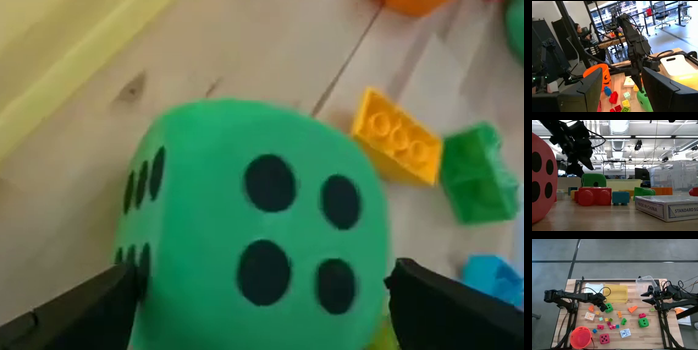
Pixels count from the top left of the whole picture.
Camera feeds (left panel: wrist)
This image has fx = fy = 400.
### How far apart are the jaw tips and the green die at (250,239)? Answer in a sentence.
The separation between the fingertips and the green die at (250,239) measures 12 mm.

